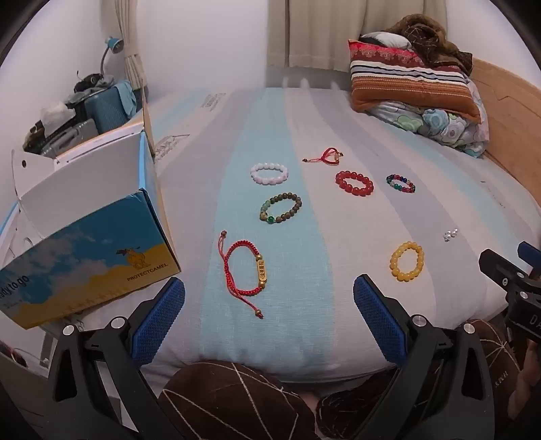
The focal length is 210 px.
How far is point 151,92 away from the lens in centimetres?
103.2

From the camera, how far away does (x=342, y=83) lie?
1.068 metres

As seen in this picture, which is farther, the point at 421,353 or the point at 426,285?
the point at 426,285

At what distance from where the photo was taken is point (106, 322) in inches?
7.16

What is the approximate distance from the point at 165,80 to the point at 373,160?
1.318 meters

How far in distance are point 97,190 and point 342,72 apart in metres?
1.393

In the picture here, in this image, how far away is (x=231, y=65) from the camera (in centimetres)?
98.5

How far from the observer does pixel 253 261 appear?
24.5cm

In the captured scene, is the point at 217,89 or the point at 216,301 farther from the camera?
the point at 217,89

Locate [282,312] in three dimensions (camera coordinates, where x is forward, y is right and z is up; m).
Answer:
(0.203, 0.014, -0.093)

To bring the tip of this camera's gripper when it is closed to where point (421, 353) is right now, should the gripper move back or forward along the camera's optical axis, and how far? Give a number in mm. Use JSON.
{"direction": "back", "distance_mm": 86}

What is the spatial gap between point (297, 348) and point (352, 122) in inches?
31.76

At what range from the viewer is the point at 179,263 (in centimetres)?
24.0

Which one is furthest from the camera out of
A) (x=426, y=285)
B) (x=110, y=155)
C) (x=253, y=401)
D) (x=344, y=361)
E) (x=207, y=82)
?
(x=207, y=82)

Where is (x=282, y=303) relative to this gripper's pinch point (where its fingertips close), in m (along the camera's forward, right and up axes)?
(0.079, 0.014, -0.051)

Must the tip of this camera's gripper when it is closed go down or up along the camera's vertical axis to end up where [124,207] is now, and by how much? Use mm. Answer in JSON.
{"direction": "up", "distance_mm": 47}

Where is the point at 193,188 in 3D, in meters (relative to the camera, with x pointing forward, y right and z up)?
(0.354, -0.136, 0.062)

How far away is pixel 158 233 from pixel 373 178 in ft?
1.278

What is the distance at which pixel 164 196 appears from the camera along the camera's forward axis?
342 millimetres

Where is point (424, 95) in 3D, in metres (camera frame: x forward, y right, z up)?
(0.584, 0.678, 0.553)

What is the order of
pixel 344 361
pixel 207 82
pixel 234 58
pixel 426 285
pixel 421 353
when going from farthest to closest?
pixel 207 82
pixel 234 58
pixel 426 285
pixel 344 361
pixel 421 353

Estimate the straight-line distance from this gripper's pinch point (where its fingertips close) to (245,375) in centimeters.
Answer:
11.8

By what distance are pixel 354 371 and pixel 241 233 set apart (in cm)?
22.6

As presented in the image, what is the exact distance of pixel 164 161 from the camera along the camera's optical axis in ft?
1.469

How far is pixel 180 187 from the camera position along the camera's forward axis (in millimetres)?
357

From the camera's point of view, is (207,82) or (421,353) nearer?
(421,353)

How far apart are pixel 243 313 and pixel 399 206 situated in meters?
0.310
